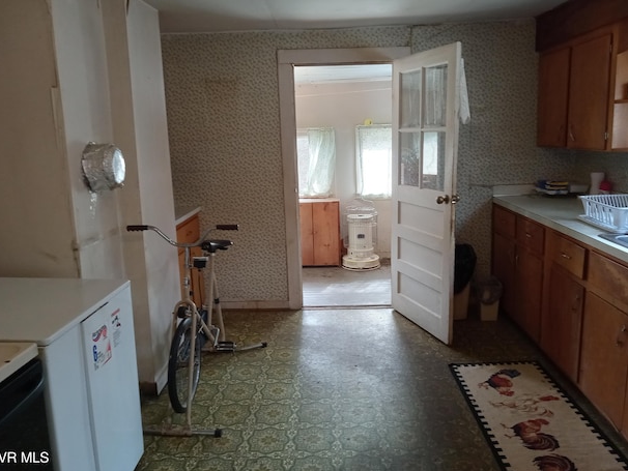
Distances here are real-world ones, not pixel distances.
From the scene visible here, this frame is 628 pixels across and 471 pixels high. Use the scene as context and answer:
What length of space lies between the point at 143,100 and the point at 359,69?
9.97ft

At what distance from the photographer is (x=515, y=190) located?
382 centimetres

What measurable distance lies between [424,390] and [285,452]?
894mm

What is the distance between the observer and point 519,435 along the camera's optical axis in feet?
7.58

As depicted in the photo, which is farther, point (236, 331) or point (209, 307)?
point (236, 331)

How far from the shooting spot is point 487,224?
3.87 metres

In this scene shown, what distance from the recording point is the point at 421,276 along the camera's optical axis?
3.55m

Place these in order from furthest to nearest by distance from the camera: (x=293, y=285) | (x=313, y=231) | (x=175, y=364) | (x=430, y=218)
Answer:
(x=313, y=231) > (x=293, y=285) > (x=430, y=218) > (x=175, y=364)

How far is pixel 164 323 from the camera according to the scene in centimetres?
290

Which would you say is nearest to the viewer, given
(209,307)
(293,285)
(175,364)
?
(175,364)

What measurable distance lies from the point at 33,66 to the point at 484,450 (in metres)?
2.51

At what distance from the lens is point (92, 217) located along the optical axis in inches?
91.6

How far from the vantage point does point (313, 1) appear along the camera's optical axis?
115 inches

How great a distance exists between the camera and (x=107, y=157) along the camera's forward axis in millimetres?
2236

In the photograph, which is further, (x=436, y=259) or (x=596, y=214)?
(x=436, y=259)

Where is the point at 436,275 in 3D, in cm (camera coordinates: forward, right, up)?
(336, 83, -27)

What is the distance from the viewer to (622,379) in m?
2.14

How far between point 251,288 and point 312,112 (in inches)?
115

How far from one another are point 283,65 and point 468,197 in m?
1.74

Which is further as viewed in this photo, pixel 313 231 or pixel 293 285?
pixel 313 231

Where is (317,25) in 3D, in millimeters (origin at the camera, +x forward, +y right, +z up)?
(3600, 27, 1524)

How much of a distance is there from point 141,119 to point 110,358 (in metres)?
1.33

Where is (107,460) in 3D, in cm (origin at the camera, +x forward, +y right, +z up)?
(183, -75, -82)
